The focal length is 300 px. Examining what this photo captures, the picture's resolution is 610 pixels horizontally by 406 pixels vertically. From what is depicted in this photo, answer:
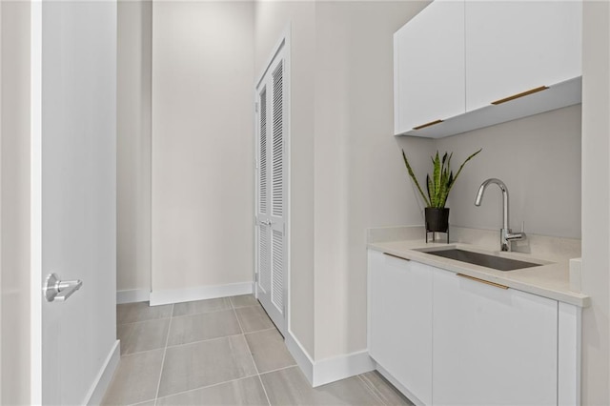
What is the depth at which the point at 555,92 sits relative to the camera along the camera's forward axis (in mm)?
1201

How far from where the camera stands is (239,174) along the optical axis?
135 inches

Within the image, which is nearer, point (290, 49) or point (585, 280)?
point (585, 280)

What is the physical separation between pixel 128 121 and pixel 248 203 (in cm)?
152

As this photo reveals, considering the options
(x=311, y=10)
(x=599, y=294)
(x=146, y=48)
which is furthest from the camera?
(x=146, y=48)

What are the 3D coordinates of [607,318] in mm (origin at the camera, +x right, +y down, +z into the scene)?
(829, 317, 823)

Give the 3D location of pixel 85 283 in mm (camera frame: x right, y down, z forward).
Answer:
(-991, 363, 1355)

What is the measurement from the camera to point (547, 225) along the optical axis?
1.48m

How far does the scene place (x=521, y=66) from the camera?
1.21m

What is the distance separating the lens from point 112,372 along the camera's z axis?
1791 millimetres

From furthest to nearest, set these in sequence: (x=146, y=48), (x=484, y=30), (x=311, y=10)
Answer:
(x=146, y=48)
(x=311, y=10)
(x=484, y=30)

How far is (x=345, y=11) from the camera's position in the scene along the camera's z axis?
177 cm

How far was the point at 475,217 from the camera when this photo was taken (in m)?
1.84

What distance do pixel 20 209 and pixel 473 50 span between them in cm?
174

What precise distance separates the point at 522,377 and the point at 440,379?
0.40 meters

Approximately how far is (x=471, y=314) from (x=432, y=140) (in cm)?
127

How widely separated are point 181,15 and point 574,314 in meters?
3.88

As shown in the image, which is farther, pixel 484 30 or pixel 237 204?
pixel 237 204

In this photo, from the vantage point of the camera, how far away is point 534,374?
0.96m

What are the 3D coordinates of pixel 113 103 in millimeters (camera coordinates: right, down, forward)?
(-1166, -608, 1833)

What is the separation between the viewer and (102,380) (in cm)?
158

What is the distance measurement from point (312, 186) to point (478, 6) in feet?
3.77

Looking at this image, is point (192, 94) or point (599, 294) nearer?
point (599, 294)
